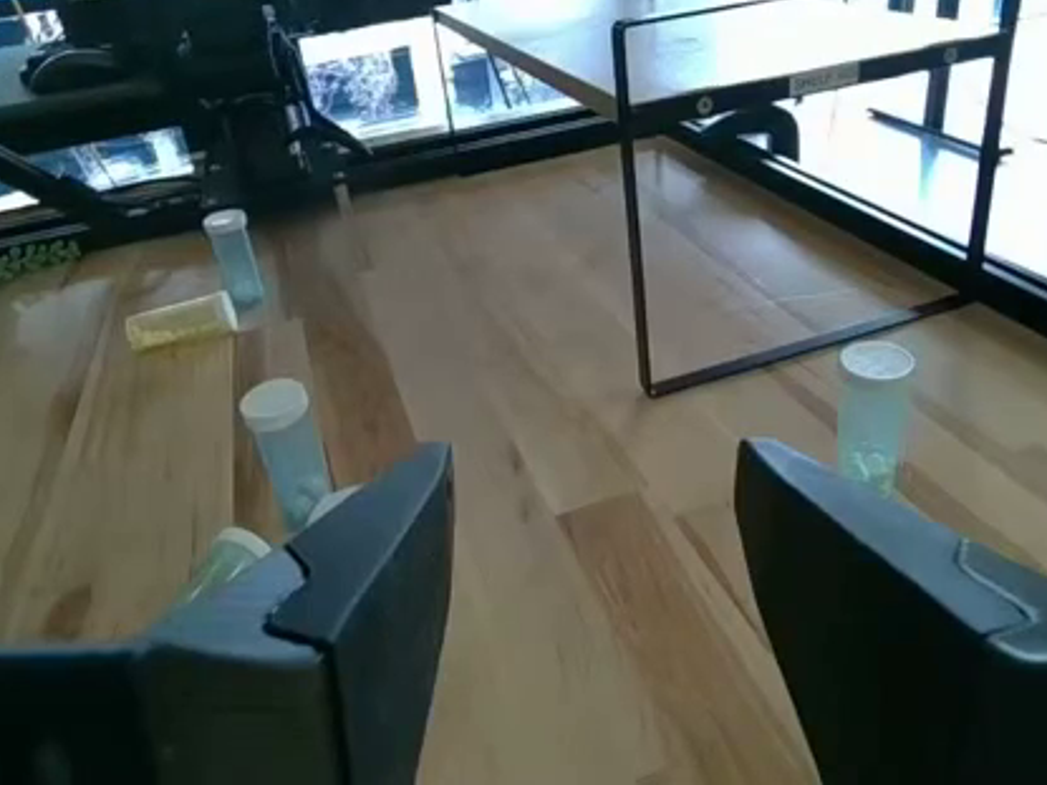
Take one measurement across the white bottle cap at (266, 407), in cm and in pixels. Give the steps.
Physical size ≈ 2.6 cm
Opposite edges: (244, 415), (306, 394)
Size in pixels = √((306 - 244)² + (415 - 394)²) = 65 px
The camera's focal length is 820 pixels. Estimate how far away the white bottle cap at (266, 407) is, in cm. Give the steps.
Depth = focal length · physical size / size in pixels = 820 · 2.6 / 65 = 32.8 cm
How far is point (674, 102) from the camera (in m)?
0.346
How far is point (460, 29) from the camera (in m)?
0.600
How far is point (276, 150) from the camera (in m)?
0.704
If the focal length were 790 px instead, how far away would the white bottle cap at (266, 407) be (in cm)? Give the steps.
Depth = focal length · physical size / size in pixels = 790 · 2.6 / 65 = 31.6 cm
